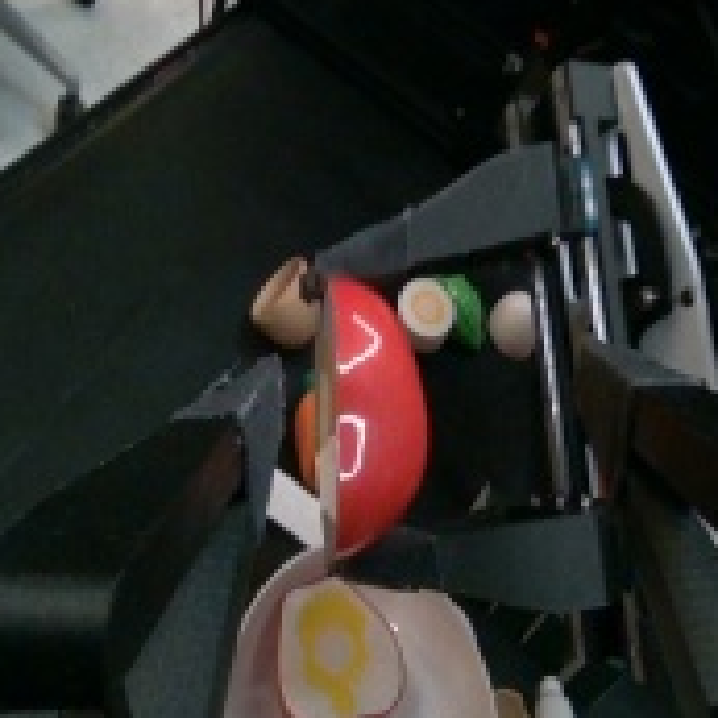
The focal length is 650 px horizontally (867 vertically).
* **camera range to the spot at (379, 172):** 0.522 metres
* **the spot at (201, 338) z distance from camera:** 0.387 metres
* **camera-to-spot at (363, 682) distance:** 0.258 metres
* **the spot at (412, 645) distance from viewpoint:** 0.280 metres
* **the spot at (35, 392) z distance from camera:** 0.340 metres
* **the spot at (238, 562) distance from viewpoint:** 0.122 metres
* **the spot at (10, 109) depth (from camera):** 1.236 metres
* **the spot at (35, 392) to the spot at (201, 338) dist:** 0.088 metres
